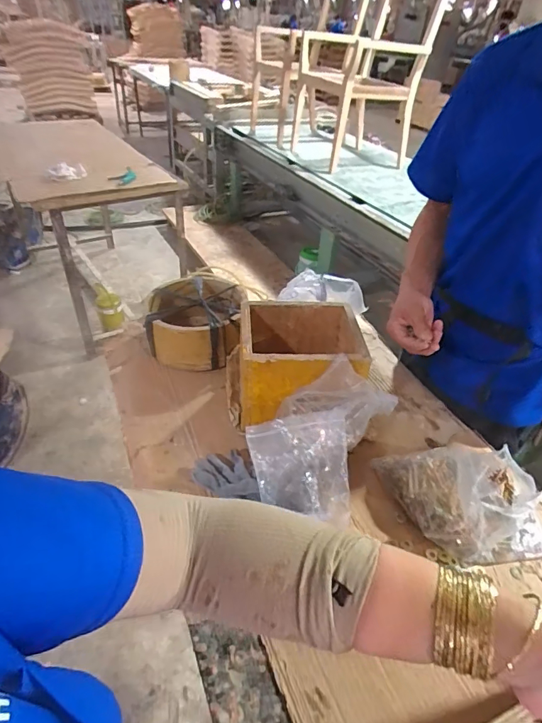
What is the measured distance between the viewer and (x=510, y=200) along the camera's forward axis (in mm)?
700

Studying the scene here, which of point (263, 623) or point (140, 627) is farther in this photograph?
point (140, 627)

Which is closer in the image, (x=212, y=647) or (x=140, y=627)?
(x=212, y=647)

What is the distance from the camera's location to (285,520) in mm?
292

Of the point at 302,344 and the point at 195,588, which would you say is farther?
the point at 302,344

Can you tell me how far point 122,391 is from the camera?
91.9 cm

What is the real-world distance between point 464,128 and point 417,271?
255 mm

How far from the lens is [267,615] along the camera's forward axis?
10.61 inches

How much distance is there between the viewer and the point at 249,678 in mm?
507

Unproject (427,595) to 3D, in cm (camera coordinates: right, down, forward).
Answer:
(9.0, 13.4, 25.2)

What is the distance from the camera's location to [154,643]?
1240mm

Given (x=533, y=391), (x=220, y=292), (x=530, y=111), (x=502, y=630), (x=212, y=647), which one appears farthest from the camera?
(x=220, y=292)

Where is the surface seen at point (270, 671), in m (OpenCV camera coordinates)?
(-0.001, 0.362, 0.511)

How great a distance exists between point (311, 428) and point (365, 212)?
1810 mm

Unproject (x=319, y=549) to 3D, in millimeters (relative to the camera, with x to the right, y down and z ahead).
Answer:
(30, 117, 272)

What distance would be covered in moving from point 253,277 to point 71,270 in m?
1.204

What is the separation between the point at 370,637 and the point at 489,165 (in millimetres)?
750

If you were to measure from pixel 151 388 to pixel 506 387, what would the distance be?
683 mm

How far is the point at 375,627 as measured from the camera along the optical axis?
0.846ft

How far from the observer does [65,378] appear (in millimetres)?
2101

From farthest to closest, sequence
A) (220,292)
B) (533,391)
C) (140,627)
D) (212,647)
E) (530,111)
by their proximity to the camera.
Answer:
(140,627) > (220,292) > (533,391) > (530,111) > (212,647)

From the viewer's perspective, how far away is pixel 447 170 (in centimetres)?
83.0

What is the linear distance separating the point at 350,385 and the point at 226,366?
31.3 cm
